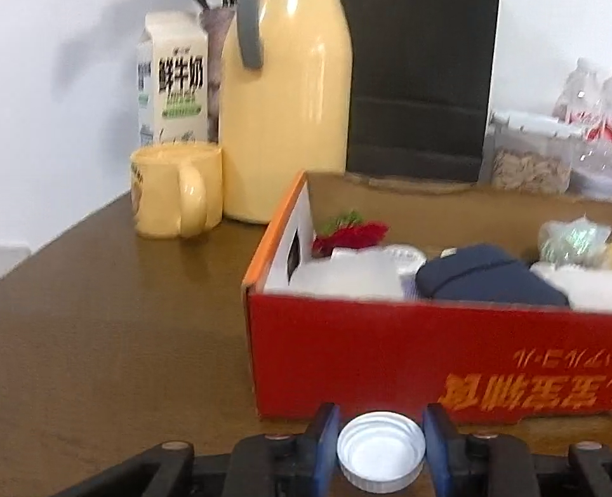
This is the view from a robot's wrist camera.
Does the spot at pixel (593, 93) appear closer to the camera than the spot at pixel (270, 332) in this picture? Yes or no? no
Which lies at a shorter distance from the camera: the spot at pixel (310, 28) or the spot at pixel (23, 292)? the spot at pixel (23, 292)
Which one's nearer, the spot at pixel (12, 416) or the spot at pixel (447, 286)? the spot at pixel (12, 416)
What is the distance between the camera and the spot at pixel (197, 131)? roughly 57.5 cm
